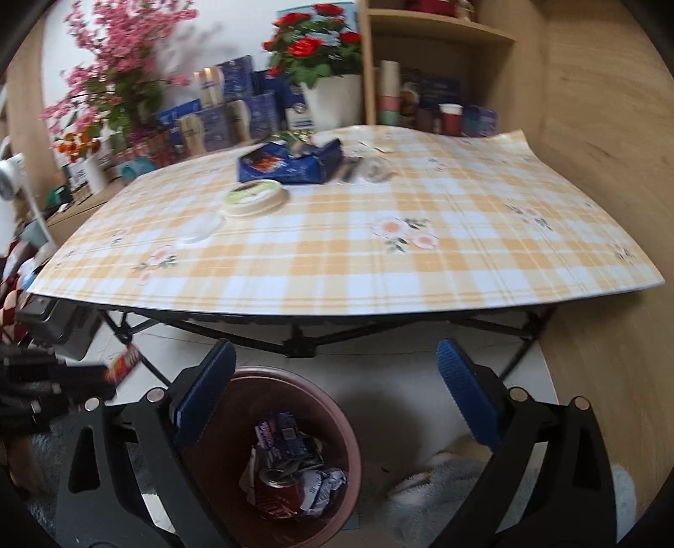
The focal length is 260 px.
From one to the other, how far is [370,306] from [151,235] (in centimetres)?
32.2

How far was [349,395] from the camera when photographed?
23.65 inches

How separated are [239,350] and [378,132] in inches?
28.46

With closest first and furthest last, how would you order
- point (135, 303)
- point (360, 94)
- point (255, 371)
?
point (135, 303) → point (255, 371) → point (360, 94)

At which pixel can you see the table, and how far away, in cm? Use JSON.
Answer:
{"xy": [464, 261], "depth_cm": 21.2}

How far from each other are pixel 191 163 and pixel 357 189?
534 mm

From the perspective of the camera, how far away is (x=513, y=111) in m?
0.51

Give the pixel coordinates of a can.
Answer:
(280,491)

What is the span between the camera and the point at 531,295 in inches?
6.85

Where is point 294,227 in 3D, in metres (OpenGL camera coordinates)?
(-0.045, 0.046, -0.272)

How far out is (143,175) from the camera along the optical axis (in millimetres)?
637

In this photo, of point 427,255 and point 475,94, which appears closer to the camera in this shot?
point 427,255

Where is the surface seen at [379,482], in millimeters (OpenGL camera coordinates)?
(92, -466, -422)

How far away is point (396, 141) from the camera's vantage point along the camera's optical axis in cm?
52.2

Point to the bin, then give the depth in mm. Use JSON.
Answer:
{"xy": [346, 426], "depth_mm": 250}

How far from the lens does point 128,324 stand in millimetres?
409

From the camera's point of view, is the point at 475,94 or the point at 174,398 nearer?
the point at 174,398

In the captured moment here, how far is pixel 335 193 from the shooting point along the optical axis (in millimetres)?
328

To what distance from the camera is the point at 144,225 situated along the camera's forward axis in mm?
331

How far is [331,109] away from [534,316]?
66.3cm
